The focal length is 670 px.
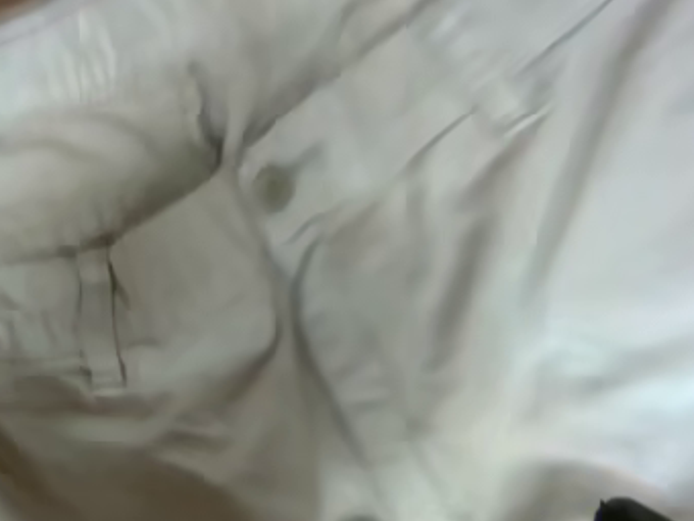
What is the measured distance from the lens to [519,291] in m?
0.260

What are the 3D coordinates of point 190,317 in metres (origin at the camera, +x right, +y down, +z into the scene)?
(-0.062, 0.023, 0.257)

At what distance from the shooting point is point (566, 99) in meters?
0.254

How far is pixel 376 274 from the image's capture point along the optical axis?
258 mm

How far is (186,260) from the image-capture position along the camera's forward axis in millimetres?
255

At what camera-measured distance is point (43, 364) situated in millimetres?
256

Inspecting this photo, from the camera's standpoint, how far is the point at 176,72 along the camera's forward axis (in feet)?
0.817

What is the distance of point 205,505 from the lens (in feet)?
0.863

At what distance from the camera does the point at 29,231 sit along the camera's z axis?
0.252 metres

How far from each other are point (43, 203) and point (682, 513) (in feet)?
0.916

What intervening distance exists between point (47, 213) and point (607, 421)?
0.233 m

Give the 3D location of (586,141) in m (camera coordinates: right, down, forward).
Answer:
(0.087, -0.043, 0.256)

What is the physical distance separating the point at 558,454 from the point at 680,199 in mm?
107

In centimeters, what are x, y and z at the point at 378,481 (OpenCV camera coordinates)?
(1.2, 8.8, 26.4)

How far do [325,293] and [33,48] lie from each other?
0.482 feet

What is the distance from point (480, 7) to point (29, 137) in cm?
17.7

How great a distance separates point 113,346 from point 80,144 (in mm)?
81

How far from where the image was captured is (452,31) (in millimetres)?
251
